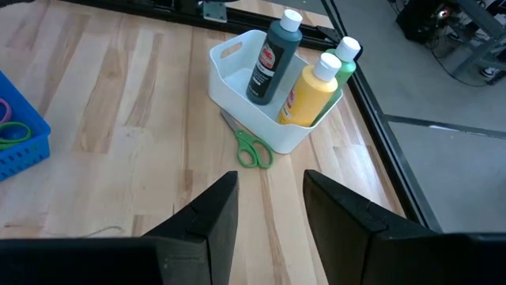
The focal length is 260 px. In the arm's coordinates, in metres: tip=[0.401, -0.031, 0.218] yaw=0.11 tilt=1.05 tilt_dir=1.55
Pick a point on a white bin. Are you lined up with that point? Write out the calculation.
White bin: at (236, 93)
Where the gripper would land if lowered straight down: below the image
Error right in the image ~ 0.004 m
Error up in the image ~ 0.242 m
Image right, in the arm's axes = (cos(yaw), sin(yaw)) = (cos(0.11), sin(0.11)) = (0.994, 0.110)
Image up, in the arm's axes = (-sin(yaw), cos(yaw)) = (-0.110, 0.994)
Move = error right * image right + error up * image up = 0.004 * (0.994, 0.110) + 0.242 * (-0.110, 0.994) = (-0.023, 0.241) m
New position = tip + move = (0.401, -0.031) + (-0.023, 0.241) = (0.378, 0.210) m
Length of the move = sqrt((-0.023)**2 + 0.241**2) = 0.242 m
Lined up (within 0.02 m)? 0.242 >= 0.02, so no
